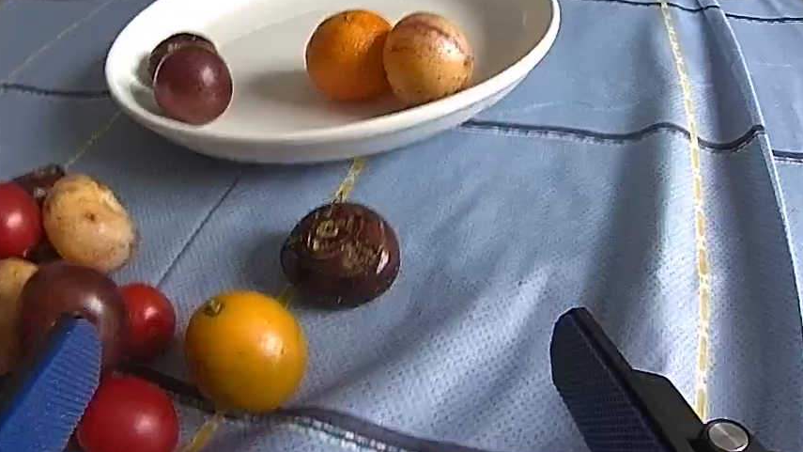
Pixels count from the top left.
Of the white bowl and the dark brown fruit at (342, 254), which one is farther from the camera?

The white bowl is the more distant one.

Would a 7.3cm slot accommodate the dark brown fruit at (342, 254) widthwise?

Yes.

